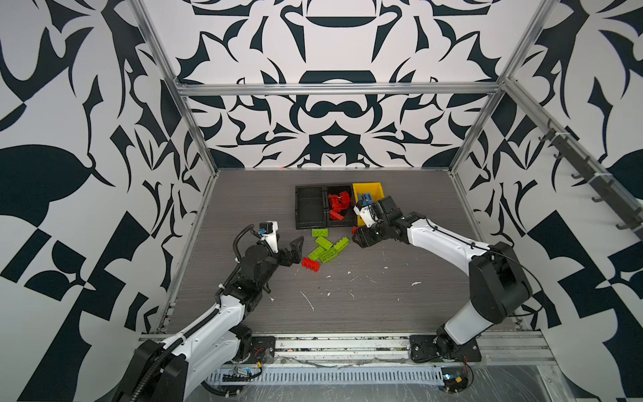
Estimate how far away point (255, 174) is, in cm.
123.9
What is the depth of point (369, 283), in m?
0.895
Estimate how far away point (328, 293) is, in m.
0.864
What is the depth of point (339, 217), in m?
1.024
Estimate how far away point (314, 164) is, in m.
1.285
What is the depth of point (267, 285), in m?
0.755
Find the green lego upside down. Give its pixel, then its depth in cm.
(327, 256), 92.9 cm
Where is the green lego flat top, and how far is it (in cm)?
(315, 233), 101.4 cm
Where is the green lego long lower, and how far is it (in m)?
(316, 253), 0.953 m
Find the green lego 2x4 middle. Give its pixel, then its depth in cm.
(327, 244), 96.6 cm
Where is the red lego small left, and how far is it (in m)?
(314, 266), 0.914 m
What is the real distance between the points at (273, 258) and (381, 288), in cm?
40.4
